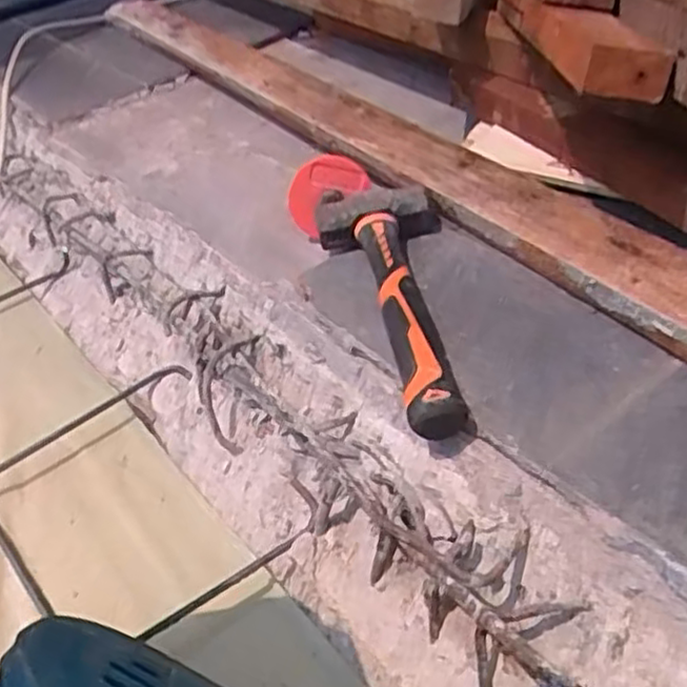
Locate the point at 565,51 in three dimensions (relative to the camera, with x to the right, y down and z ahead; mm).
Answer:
(160, -211, 542)

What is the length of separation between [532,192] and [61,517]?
499mm

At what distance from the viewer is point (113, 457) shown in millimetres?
715

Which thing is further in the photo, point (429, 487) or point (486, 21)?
point (486, 21)

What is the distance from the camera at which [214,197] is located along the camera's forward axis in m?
0.820

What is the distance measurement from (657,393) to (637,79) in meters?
0.209

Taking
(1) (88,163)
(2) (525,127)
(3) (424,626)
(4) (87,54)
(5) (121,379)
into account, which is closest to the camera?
(3) (424,626)

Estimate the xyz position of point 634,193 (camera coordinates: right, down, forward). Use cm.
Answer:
(24.0, -12.4, 61.1)

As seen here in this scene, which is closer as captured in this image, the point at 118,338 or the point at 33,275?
the point at 118,338

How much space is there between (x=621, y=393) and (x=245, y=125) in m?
0.615

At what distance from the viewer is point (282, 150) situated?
87.5 cm

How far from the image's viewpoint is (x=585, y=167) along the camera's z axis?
25.97 inches

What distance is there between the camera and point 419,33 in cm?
81.3

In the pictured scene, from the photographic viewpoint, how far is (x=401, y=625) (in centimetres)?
49.7

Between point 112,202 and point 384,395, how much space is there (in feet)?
1.593

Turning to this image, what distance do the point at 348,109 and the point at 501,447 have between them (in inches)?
17.93

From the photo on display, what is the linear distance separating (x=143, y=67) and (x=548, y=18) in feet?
2.249

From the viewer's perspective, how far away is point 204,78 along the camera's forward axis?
40.65 inches

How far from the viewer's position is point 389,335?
0.558 metres

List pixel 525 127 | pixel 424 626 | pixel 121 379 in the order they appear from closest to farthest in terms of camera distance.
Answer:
1. pixel 424 626
2. pixel 525 127
3. pixel 121 379

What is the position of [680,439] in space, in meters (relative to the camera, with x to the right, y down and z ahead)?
(0.206, 0.059, 0.447)

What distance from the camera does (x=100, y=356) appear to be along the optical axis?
826 mm

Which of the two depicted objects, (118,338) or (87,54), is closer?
(118,338)
